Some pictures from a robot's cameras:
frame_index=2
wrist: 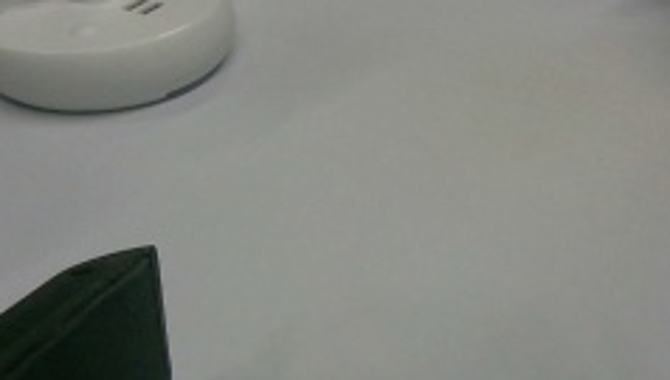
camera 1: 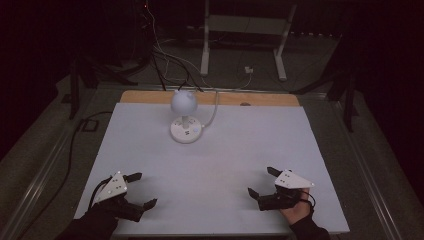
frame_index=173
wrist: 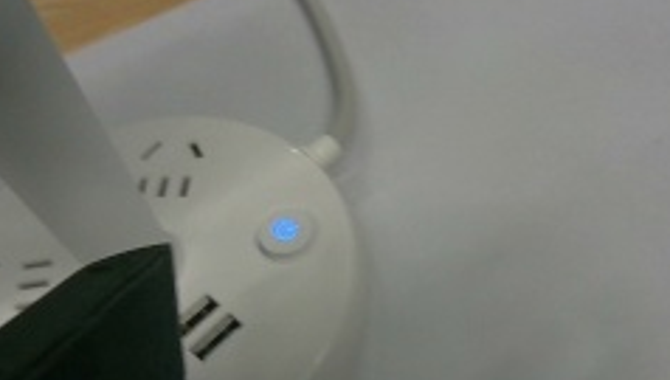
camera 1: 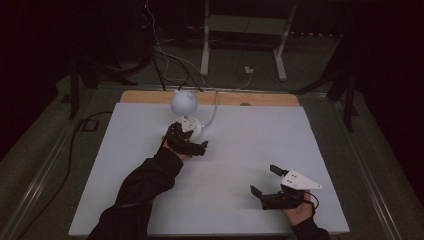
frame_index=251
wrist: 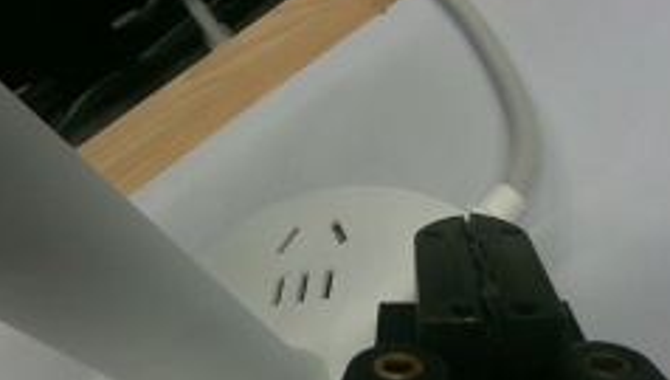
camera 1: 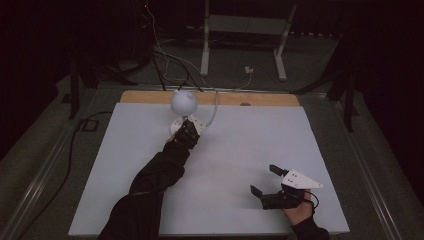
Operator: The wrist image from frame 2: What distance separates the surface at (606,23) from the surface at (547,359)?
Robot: 9.9 inches.
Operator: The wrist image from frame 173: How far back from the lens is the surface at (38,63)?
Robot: 4.5 inches.
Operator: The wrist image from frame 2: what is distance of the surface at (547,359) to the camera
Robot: 6.8 inches.
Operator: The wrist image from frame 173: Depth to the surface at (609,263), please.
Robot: 7.3 inches.
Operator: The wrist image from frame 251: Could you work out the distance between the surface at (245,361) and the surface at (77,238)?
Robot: 1.5 inches.
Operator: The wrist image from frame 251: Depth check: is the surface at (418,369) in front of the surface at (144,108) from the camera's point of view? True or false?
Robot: True.
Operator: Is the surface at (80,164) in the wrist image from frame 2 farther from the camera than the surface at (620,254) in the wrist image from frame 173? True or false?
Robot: True.
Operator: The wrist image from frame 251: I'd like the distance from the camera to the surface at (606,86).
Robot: 7.0 inches.
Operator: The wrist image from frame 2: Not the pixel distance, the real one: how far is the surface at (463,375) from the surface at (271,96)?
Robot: 6.6 inches.
